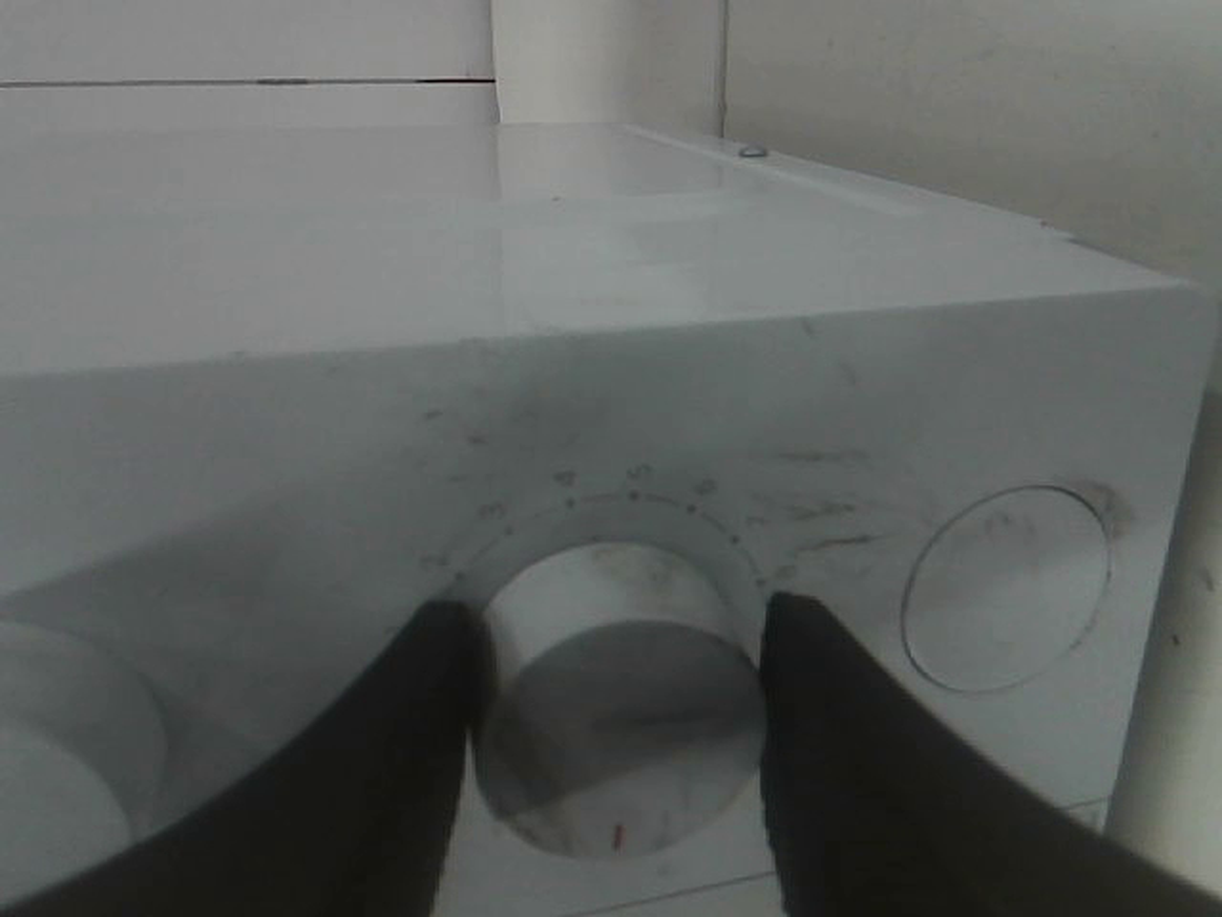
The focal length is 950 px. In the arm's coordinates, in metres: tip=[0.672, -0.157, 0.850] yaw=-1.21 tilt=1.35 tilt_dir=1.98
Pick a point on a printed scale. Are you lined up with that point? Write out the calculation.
Printed scale: pixel (631, 480)
Going straight down, the gripper lands at: (611, 668)
Offset right in the picture ≈ -0.011 m (measured in the arm's xy plane; from this camera angle, the point appears right of the landing spot)
Offset up in the picture ≈ 0.020 m
Picture right, in the arm's axes = (cos(yaw), sin(yaw)) = (cos(-1.21), sin(-1.21)) = (0.353, -0.936)
Picture up, in the arm's axes = (-sin(yaw), cos(yaw)) = (0.936, 0.353)
Move = offset right * picture right + offset up * picture up = -0.011 * (0.353, -0.936) + 0.020 * (0.936, 0.353) = (0.015, 0.017) m
New position = tip + move = (0.672, -0.157) + (0.015, 0.017) = (0.687, -0.140) m
Length of the move = sqrt(0.015^2 + 0.017^2) = 0.023 m
Lined up (within 0.02 m)? 0.023 >= 0.02, so no
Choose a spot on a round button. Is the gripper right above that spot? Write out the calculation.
Round button: pixel (1007, 587)
Going straight down, the gripper lands at: (611, 668)
Offset right in the picture ≈ -0.010 m (measured in the arm's xy plane; from this camera angle, the point appears right of the landing spot)
Offset up in the picture ≈ -0.003 m
Picture right, in the arm's axes = (cos(yaw), sin(yaw)) = (cos(-1.21), sin(-1.21)) = (0.353, -0.936)
Picture up, in the arm's axes = (-sin(yaw), cos(yaw)) = (0.936, 0.353)
Move = offset right * picture right + offset up * picture up = -0.010 * (0.353, -0.936) + (-0.003) * (0.936, 0.353) = (-0.006, 0.008) m
New position = tip + move = (0.672, -0.157) + (-0.006, 0.008) = (0.666, -0.149) m
Length of the move = sqrt((-0.006)^2 + 0.008^2) = 0.010 m
Lined up (within 0.02 m)? 0.010 < 0.02, so yes
